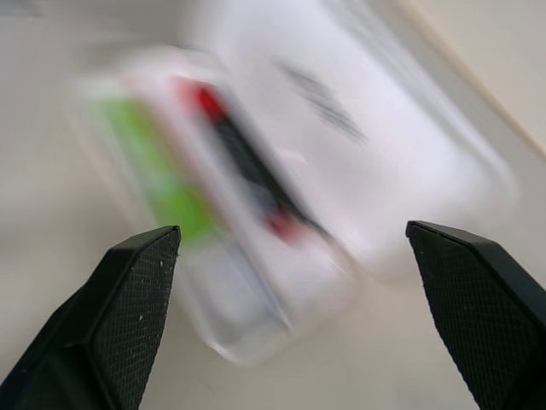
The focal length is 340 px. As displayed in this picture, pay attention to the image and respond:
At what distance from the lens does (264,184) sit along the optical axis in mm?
226

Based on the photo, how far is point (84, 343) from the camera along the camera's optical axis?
0.178ft

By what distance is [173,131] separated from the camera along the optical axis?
23.3 centimetres

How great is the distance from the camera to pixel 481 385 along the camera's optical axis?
0.069 metres

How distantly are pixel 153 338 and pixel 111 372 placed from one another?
20mm

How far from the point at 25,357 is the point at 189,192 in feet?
0.532

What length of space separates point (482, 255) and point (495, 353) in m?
0.019

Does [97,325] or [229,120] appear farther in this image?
[229,120]

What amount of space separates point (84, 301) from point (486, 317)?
78mm

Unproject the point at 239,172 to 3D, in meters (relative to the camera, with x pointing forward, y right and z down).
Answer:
(0.227, -0.020, -0.022)

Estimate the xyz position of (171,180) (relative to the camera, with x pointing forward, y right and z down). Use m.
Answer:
(0.214, -0.062, -0.016)

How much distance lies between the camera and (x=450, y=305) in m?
0.079

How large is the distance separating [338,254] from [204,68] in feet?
0.547

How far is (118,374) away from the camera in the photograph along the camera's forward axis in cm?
6.3

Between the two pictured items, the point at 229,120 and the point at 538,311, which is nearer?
the point at 538,311

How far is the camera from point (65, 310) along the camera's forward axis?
6.0cm

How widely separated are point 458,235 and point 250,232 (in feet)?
0.475

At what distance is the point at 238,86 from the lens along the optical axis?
244 millimetres

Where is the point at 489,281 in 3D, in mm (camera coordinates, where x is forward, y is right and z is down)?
(66, 44, 15)

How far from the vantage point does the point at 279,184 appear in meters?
0.228

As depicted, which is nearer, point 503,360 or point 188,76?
point 503,360
